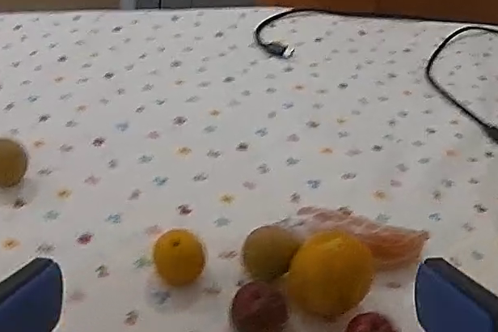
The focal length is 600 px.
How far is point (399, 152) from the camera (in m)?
0.385
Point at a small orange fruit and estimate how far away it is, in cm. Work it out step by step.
Pixel: (178, 257)
Opposite edges: (174, 228), (184, 288)
Apparent size = √((184 − 174)² + (288 − 228)²) = 61 px
True size ≈ 2.8 cm
Depth = focal length × true size ÷ apparent size = 600 × 2.8 ÷ 61 = 27.5 cm
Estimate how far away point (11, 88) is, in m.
0.402
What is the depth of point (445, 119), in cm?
43.5
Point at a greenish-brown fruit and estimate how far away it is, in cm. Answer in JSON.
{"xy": [269, 251], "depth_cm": 26.4}
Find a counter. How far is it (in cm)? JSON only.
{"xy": [128, 101], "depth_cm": 40.5}
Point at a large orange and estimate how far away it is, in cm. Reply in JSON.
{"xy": [330, 275], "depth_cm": 24.6}
